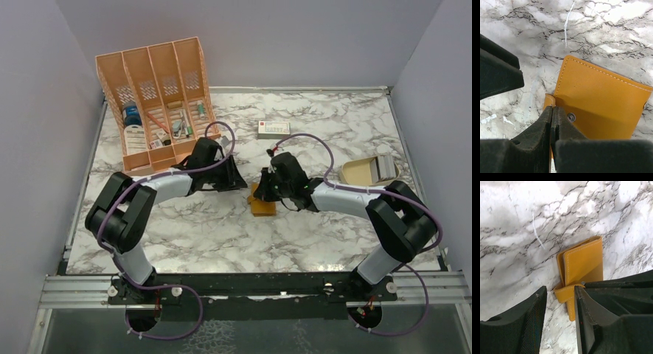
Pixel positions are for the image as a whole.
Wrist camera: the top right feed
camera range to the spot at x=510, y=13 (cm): 19.2
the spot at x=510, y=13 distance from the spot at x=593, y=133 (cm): 15.7
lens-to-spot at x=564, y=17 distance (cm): 16.6
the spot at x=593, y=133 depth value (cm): 14.7
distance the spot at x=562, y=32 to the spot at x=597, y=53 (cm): 4.1
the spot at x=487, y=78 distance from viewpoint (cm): 11.7
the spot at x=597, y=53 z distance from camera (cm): 15.8
